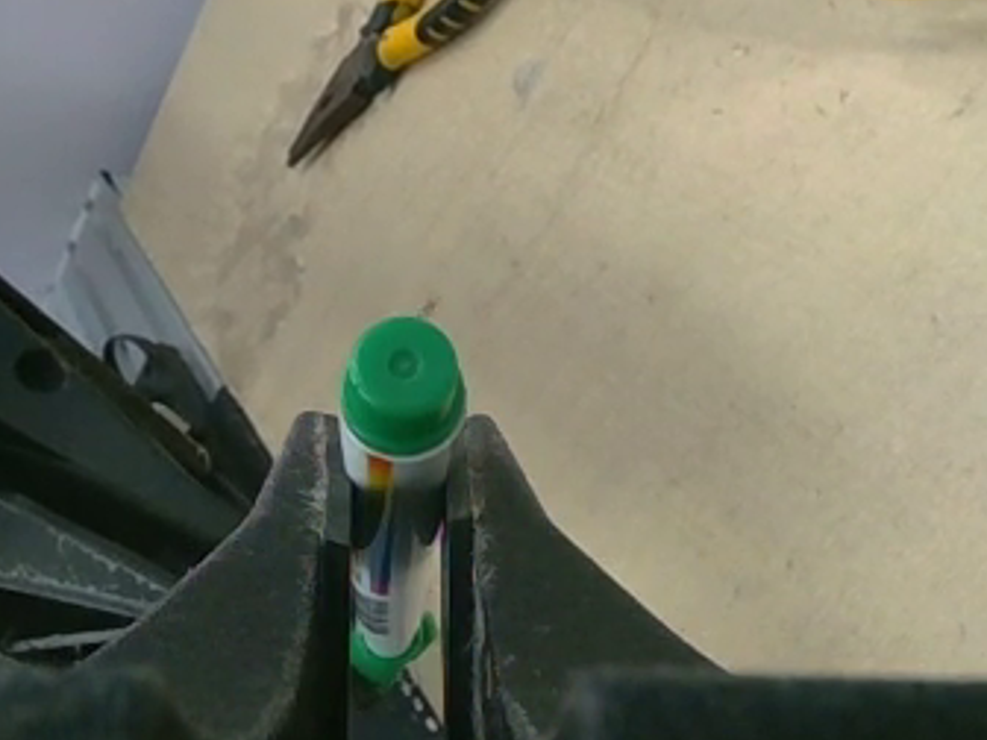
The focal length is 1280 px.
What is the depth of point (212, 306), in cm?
60.2
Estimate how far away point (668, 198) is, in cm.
36.3
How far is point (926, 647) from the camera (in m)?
0.262
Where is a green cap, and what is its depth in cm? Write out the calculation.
Location: (406, 374)
Edge pixels: (403, 318), (403, 453)
Size in pixels = 453 - 318 = 135 px
True size ≈ 1.2 cm
Distance = focal length * true size / size in pixels = 1280 * 1.2 / 135 = 11.4 cm
